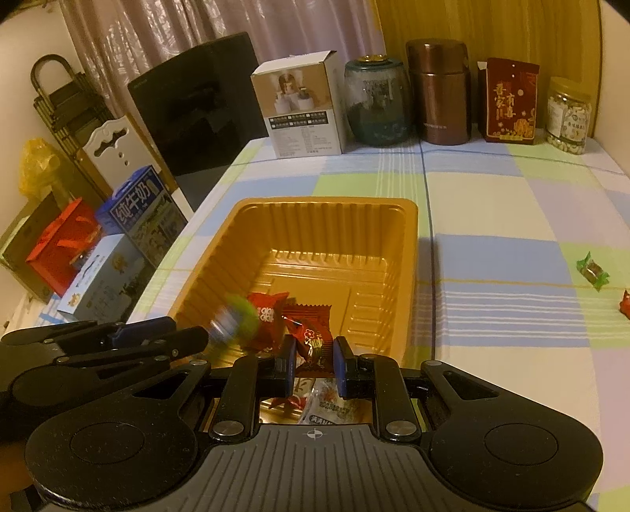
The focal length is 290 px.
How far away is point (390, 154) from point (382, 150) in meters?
0.02

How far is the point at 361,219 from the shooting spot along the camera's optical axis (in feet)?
1.02

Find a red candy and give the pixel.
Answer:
(626,301)

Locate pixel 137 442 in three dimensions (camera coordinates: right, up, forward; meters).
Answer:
(-0.037, -0.035, 0.045)

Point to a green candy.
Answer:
(592, 271)

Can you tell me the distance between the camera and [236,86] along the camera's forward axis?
2.202 feet

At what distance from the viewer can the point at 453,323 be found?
25.5 cm

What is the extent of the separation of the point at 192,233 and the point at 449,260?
0.38 metres

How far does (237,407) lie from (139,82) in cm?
94.1

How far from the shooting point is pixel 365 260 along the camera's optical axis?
333 millimetres

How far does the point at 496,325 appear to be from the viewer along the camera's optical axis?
0.784 feet

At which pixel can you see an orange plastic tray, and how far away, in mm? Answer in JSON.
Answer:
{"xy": [410, 252], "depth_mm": 244}

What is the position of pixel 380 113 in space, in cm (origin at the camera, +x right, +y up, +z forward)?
(11.4, 27.4, 44.7)

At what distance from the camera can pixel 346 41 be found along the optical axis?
3.365 ft

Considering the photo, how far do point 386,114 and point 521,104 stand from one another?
261 millimetres

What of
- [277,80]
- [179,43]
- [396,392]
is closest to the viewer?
[396,392]

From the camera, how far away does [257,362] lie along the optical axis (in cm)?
9.0

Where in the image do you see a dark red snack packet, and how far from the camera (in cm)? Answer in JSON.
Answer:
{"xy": [313, 341], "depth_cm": 14.1}

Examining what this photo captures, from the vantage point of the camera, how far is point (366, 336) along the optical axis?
0.27 metres

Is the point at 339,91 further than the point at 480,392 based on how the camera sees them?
Yes
